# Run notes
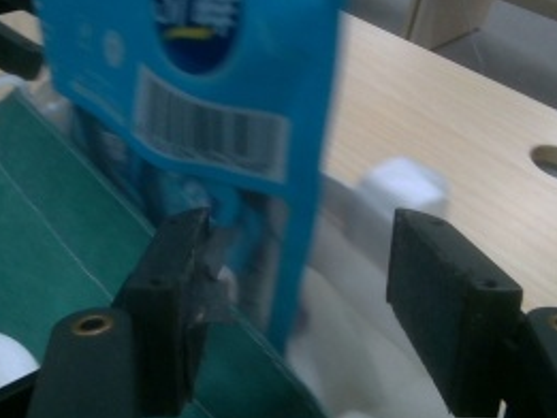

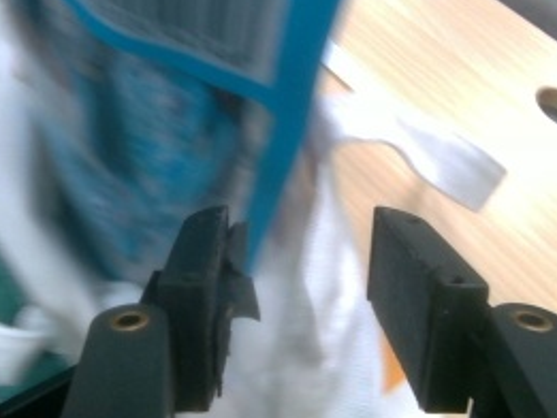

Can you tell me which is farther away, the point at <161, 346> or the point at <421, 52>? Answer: Of the point at <161, 346> and the point at <421, 52>, the more distant from the viewpoint is the point at <421, 52>.
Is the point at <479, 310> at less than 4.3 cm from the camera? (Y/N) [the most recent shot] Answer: N
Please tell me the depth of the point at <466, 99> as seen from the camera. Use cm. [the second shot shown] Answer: The z-distance from the camera to the point at <466, 99> is 37 cm.
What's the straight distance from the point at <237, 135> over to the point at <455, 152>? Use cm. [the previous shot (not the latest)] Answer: The distance separating the point at <237, 135> and the point at <455, 152> is roughly 31 cm.
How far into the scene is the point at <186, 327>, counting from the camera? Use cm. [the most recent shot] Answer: The camera is separated from the point at <186, 327> by 7 cm.
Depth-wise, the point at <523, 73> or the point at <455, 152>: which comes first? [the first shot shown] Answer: Looking at the point at <523, 73> and the point at <455, 152>, what sits nearer the lens is the point at <455, 152>.
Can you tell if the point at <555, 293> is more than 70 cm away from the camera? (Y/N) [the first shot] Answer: N
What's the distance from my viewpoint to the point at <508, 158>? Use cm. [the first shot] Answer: The depth of the point at <508, 158> is 41 cm.
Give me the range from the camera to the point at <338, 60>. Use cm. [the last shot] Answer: The camera sees the point at <338, 60> at a depth of 36 cm.
